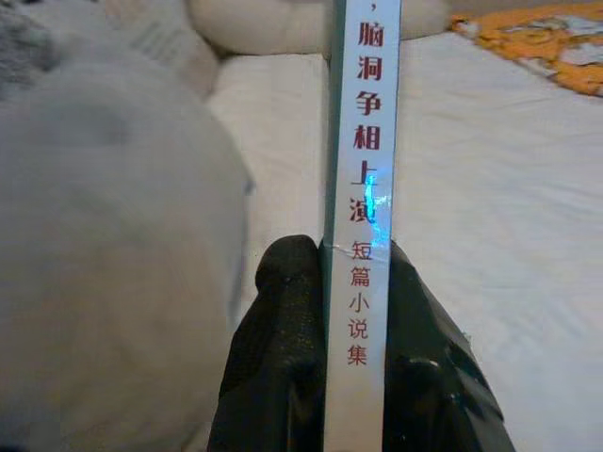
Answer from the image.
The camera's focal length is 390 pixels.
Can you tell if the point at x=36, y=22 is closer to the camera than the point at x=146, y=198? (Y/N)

N

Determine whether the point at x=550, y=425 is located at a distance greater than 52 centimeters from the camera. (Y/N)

N

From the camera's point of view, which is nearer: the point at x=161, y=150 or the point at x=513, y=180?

the point at x=161, y=150

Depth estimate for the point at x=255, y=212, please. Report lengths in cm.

roughly 52.6 centimeters

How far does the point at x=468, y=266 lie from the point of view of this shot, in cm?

roughly 41.9 centimeters

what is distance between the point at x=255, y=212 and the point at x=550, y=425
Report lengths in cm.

roughly 38.4 centimeters

